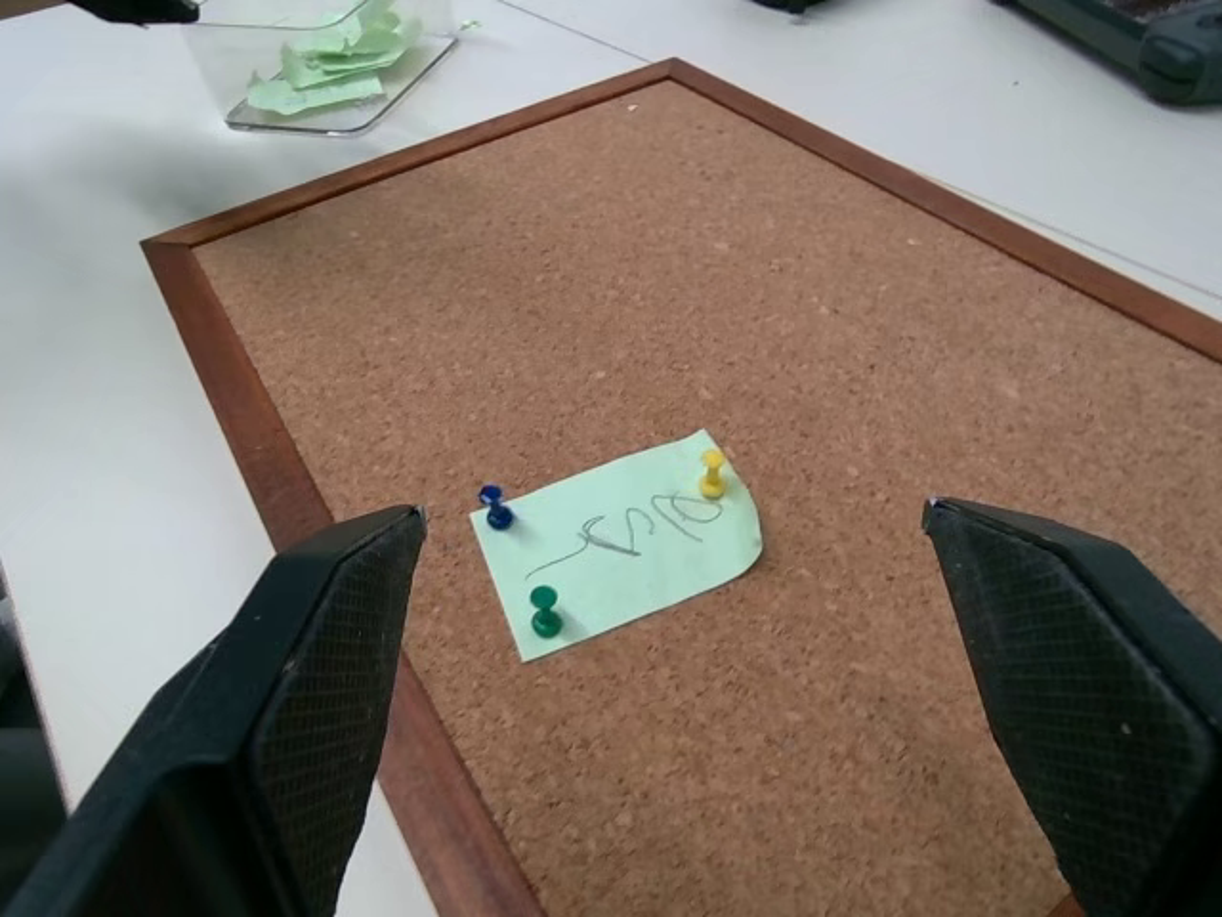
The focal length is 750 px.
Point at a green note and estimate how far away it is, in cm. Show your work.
Pixel: (623, 539)
Endpoints: (498, 588), (750, 494)
Apparent size = √((750 − 498)² + (588 − 494)²) = 269 px
Real size ≈ 7.5 cm
Depth = focal length × real size / apparent size = 750 × 7.5 / 269 = 20.9 cm
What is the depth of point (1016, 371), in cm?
24.0
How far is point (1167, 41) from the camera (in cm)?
37.4
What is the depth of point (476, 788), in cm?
16.4
